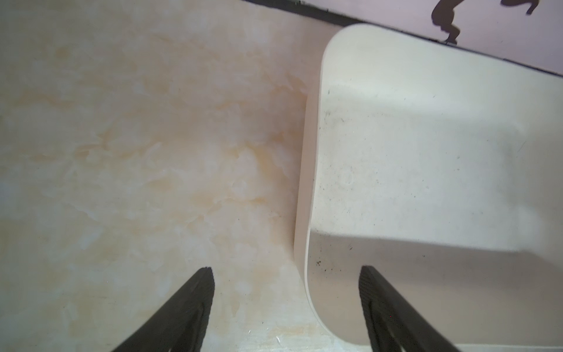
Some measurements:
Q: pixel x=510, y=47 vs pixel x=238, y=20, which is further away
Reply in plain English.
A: Pixel x=510, y=47 sits farther back.
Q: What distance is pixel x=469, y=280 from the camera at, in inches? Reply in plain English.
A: Maybe 9.8 inches.
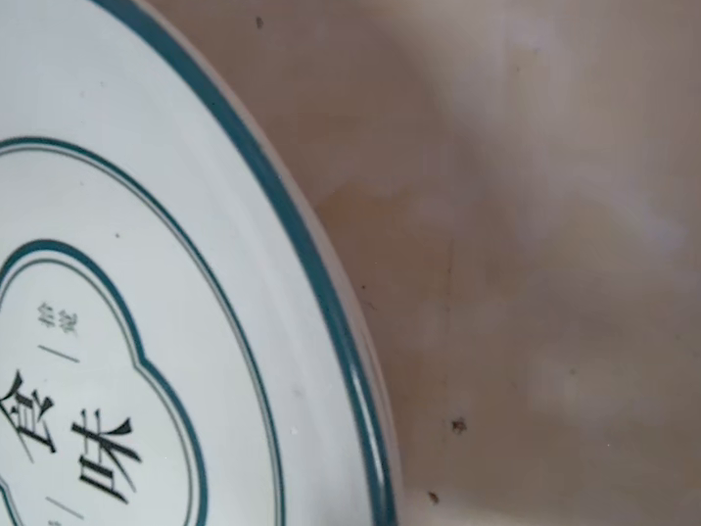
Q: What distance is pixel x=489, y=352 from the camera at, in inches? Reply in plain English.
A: Maybe 4.6 inches.
